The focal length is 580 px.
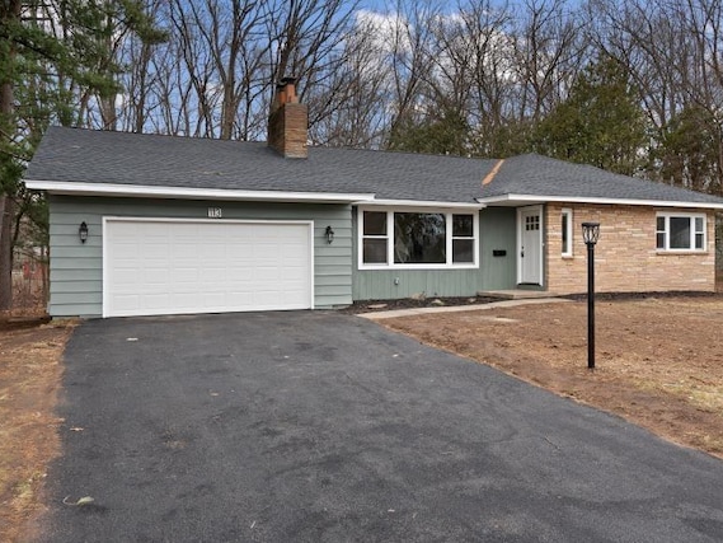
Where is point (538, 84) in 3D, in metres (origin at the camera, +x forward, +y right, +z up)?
(24.80, 7.58, 8.01)

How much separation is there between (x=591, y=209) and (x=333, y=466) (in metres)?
12.6

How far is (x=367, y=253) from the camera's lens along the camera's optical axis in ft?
44.4

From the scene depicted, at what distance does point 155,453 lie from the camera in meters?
4.00

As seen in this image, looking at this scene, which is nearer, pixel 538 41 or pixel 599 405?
pixel 599 405

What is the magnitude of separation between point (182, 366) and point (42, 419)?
2.02 meters

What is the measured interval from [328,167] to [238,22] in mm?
11961

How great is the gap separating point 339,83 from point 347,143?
2.48m

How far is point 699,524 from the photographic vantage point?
9.69 feet

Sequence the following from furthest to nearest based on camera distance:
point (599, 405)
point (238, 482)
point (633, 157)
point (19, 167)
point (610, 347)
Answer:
point (633, 157), point (19, 167), point (610, 347), point (599, 405), point (238, 482)

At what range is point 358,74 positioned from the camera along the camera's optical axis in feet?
81.7

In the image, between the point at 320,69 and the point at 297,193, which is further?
the point at 320,69

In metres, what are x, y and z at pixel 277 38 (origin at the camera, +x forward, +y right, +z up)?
(23.26, -3.32, 9.23)

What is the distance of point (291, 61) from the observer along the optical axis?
23.6 m

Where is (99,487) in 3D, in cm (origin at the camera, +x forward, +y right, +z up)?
(345, -152, -126)

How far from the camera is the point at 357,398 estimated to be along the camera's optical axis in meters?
5.39

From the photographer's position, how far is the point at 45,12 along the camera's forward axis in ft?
53.9

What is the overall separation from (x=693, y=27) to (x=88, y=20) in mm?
20956

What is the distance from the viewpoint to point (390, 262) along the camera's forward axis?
1366 cm

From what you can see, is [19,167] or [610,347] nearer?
[610,347]

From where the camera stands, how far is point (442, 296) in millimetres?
14166

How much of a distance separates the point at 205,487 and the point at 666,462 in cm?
296

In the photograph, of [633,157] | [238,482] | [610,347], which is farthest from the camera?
[633,157]
